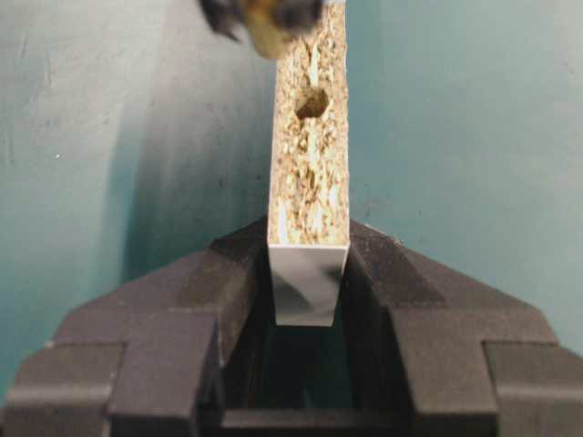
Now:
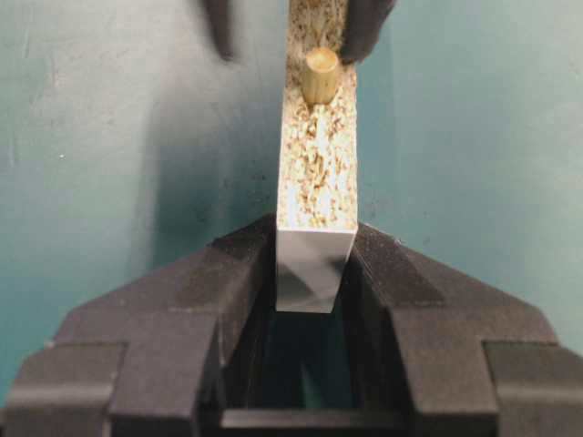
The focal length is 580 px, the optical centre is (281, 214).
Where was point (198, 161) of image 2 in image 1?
[193, 161]
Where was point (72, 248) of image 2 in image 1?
[67, 247]
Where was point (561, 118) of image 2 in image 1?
[555, 118]
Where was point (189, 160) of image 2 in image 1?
[184, 160]
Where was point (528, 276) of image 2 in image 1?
[522, 275]
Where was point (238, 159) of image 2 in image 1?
[233, 159]
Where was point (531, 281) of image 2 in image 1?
[525, 280]
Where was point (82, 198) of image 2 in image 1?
[77, 198]
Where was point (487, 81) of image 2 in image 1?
[482, 81]
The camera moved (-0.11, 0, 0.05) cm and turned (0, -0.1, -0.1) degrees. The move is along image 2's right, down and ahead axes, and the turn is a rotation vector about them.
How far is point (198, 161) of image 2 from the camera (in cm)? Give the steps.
In image 1: (193, 161)
Lens distortion: small
Without the rotation = (193, 161) rotated by (0, 0.1, 0.1) degrees = (194, 161)
Parallax in x = 194 - 198 = -4 px, too small to triangulate
Depth by eye ≈ 17.2 cm
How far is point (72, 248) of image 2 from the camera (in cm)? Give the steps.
In image 1: (67, 247)
Lens distortion: small
Without the rotation = (67, 247) rotated by (0, 0.1, 0.1) degrees = (68, 247)
Parallax in x = 68 - 72 = -4 px, too small to triangulate
Depth by eye ≈ 16.0 cm
